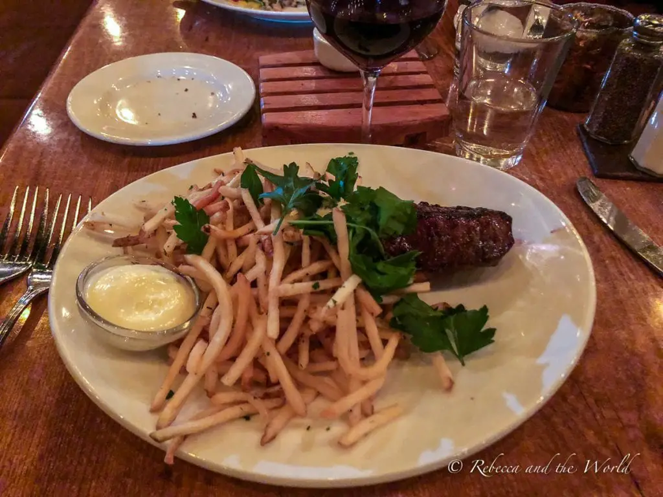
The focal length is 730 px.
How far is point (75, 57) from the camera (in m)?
0.736
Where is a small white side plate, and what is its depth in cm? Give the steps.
Pixel: (161, 99)
Edge pixels: (67, 108), (254, 89)
Size in pixels = √((254 - 67)² + (108 - 89)²) = 188 px
Actual size ≈ 16.8 cm
Distance = focal length × actual size / size in pixels = 730 × 16.8 / 188 = 65.2 cm
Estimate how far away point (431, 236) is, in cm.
45.4
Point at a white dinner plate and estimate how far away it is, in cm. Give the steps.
Pixel: (434, 415)
Edge pixels: (68, 367), (593, 307)
Size in pixels = √((593 - 68)² + (367 - 307)²) = 528 px
Actual size ≈ 29.6 cm
Distance = focal length × actual size / size in pixels = 730 × 29.6 / 528 = 40.9 cm
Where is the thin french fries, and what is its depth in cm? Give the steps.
Pixel: (271, 316)
Edge pixels: (165, 205), (375, 428)
Size in pixels = √((375 - 165)² + (428 - 205)²) = 306 px
Actual size ≈ 17.2 cm
Distance = focal length × actual size / size in pixels = 730 × 17.2 / 306 = 41.0 cm
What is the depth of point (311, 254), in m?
0.440
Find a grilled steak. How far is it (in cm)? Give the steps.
Pixel: (454, 238)
Edge pixels: (383, 243), (512, 233)
Size in pixels = √((512 - 383)² + (243 - 233)²) = 129 px
Actual size ≈ 8.1 cm
Distance = focal length × actual size / size in pixels = 730 × 8.1 / 129 = 45.8 cm
